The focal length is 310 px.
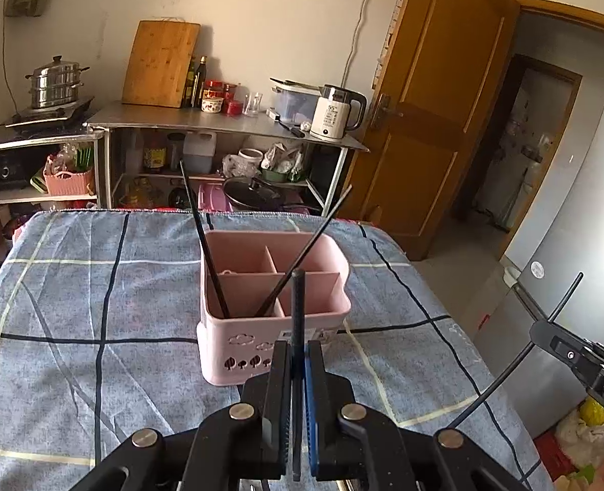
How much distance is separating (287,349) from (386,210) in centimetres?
174.0

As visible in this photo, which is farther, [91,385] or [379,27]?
[379,27]

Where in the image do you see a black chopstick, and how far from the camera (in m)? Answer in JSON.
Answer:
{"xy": [298, 305], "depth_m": 0.123}

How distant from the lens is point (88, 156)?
102.4 centimetres

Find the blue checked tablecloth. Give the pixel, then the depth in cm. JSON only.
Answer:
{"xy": [64, 300], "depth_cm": 33.5}

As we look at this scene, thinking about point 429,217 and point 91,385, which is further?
point 429,217

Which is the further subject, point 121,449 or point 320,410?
point 320,410

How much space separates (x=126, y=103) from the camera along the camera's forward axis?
1.241m

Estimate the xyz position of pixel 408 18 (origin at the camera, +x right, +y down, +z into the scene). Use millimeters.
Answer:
(489, -1064, 1113)

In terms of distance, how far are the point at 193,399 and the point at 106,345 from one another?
0.422ft

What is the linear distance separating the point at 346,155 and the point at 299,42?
0.670 meters

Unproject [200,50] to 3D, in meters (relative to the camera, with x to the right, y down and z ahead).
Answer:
(-0.493, -0.975, 1.279)

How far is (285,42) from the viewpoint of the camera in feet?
4.512

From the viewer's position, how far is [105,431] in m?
0.224

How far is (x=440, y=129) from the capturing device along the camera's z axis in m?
1.529

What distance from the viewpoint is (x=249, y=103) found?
143.3cm

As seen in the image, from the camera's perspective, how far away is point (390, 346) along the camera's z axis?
426 millimetres

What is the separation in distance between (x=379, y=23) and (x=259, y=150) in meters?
1.032

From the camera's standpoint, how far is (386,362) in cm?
39.4
